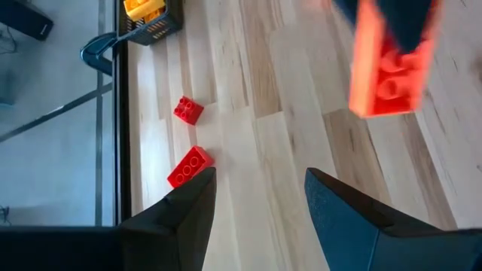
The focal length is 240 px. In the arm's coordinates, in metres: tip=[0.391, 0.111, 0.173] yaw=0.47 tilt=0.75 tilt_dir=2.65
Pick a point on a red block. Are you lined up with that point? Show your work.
Red block: at (196, 161)
Spot straight below the gripper: (332, 191)
Error right in the image ≈ -0.167 m
Error up in the image ≈ 0.041 m
Image right, in the arm's axes = (cos(yaw), sin(yaw)) = (cos(0.47), sin(0.47)) = (0.892, 0.453)
Image up, in the arm's axes = (-sin(yaw), cos(yaw)) = (-0.453, 0.892)
Move = error right × image right + error up × image up = -0.167 × (0.892, 0.453) + 0.041 × (-0.453, 0.892) = (-0.168, -0.039) m
New position = tip + move = (0.391, 0.111) + (-0.168, -0.039) = (0.223, 0.072) m
Length of the move = √((-0.168)² + (-0.039)²) = 0.172 m
Lined up (within 0.02 m)? 0.172 ≥ 0.02, so no
